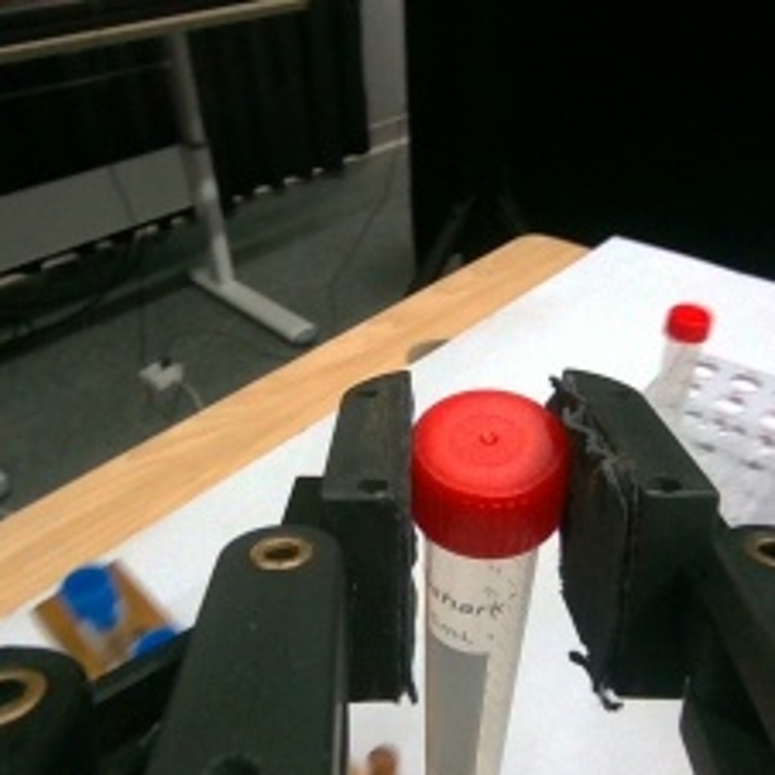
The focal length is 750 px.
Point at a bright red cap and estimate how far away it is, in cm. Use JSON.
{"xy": [488, 454], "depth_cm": 9.0}
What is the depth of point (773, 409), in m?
0.386
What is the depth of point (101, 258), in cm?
214.3
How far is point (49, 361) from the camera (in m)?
1.720
